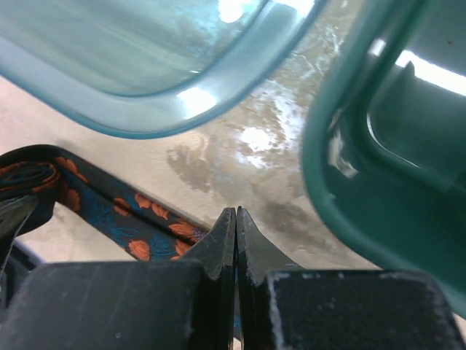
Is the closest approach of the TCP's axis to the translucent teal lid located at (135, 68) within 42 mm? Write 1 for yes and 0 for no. 0
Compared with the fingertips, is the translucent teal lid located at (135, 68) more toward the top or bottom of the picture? top
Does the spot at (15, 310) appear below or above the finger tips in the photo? below
